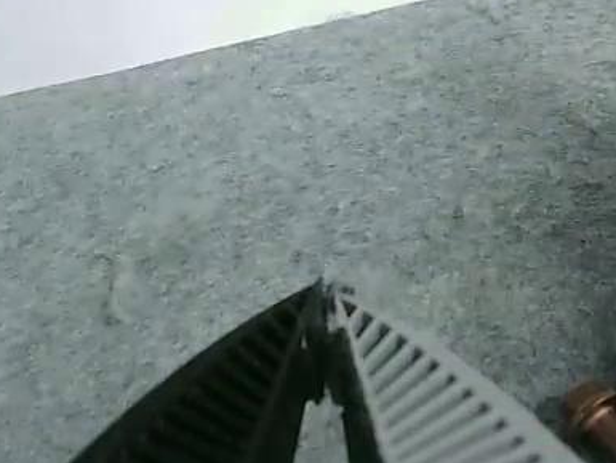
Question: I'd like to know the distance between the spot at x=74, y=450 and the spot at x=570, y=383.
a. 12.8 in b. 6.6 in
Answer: b

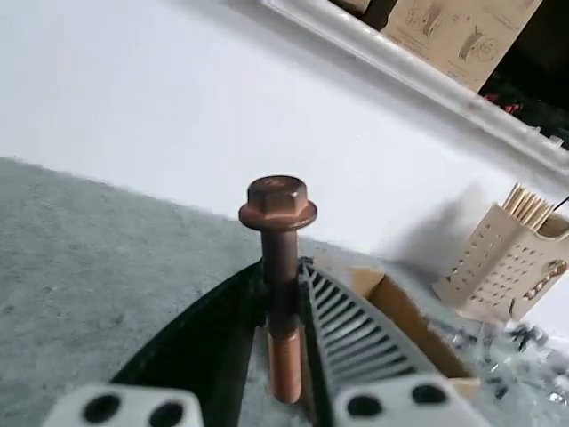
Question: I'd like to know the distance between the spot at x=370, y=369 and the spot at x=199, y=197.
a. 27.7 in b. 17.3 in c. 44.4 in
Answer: b

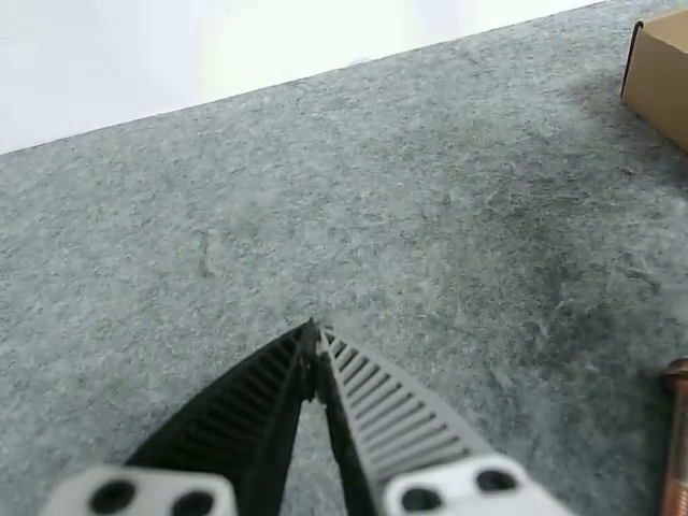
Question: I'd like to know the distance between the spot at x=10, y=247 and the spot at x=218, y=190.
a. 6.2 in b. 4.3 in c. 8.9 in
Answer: a

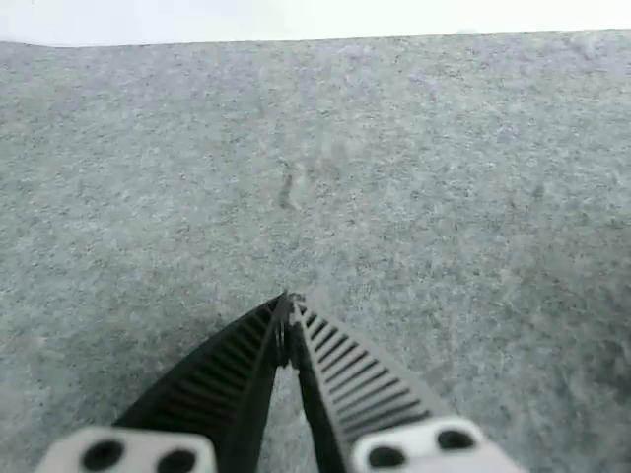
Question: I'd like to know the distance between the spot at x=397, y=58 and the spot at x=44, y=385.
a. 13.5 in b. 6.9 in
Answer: a

